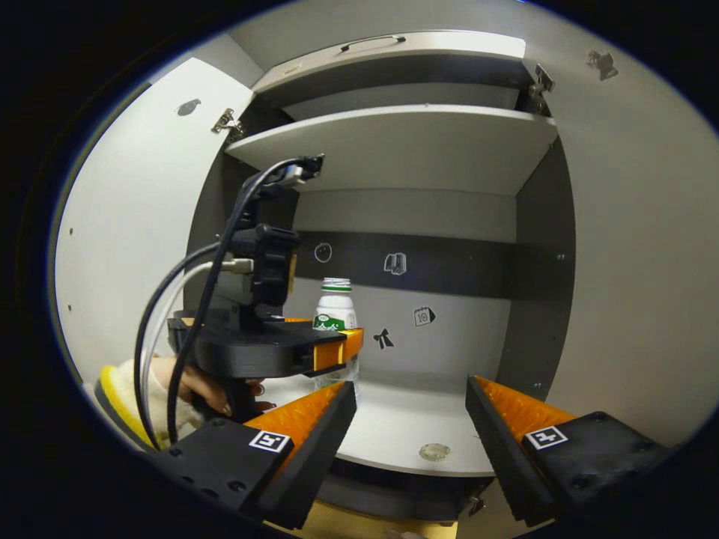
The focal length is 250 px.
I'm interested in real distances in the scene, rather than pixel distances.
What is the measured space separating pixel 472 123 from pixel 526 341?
1.036ft

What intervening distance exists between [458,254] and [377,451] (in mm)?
366

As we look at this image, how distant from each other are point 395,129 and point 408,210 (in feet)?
0.659

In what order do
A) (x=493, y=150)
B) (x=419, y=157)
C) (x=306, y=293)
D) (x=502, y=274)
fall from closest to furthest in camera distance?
(x=493, y=150)
(x=419, y=157)
(x=502, y=274)
(x=306, y=293)

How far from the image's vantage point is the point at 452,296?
1.270ft

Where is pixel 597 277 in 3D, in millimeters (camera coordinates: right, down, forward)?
(148, 5, 95)

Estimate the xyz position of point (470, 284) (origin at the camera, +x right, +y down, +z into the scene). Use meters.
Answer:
(0.190, 0.030, 0.377)

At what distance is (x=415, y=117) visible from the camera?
21.6cm

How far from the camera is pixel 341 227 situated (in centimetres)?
47.5

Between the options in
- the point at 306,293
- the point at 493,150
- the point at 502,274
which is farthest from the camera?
the point at 306,293

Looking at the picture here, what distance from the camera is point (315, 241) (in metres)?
0.493

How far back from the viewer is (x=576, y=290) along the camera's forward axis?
0.399ft

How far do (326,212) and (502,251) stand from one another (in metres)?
0.359

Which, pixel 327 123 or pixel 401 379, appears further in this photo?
pixel 401 379

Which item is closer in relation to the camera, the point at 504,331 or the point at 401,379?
the point at 504,331

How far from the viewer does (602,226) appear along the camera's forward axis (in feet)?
0.293

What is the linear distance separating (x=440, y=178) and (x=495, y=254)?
18.0 cm

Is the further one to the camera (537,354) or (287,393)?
(287,393)

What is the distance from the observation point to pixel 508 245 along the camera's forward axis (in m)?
0.356

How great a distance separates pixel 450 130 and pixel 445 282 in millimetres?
278

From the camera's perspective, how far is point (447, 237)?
1.307 ft

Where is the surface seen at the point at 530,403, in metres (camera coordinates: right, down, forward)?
(0.079, 0.075, 0.077)

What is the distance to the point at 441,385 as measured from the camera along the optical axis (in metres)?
0.381
